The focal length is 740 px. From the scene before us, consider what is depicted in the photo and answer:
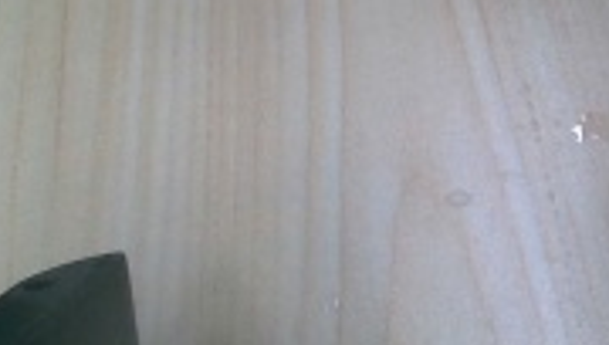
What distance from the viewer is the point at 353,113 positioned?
0.394 feet

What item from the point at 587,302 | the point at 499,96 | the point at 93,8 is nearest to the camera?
the point at 587,302

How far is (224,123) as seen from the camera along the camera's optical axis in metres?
0.12

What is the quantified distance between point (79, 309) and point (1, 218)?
0.168 ft

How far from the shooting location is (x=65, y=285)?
7.6 centimetres

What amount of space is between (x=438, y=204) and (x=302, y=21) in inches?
1.70

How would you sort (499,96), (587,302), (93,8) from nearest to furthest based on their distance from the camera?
(587,302) → (499,96) → (93,8)

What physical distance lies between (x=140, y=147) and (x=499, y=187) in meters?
0.06

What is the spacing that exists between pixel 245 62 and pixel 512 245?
5.5cm

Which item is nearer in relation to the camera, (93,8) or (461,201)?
(461,201)

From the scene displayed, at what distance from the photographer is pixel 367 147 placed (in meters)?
0.12

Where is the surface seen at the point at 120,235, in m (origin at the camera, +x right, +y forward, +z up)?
(-0.027, 0.115, -0.010)

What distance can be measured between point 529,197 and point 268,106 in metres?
0.04

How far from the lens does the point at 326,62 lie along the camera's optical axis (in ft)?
0.41

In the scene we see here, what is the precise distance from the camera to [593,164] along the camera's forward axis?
10.8 centimetres

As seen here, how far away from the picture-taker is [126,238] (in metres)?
0.11

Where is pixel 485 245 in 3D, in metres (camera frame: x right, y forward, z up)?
(0.026, 0.104, -0.011)

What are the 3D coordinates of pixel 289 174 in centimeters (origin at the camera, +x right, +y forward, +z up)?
(-0.2, 11.6, 0.0)

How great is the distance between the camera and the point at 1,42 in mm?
139

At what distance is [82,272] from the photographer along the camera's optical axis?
0.08 m

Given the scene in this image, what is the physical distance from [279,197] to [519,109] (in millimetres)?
41

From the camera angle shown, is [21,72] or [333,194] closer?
[333,194]
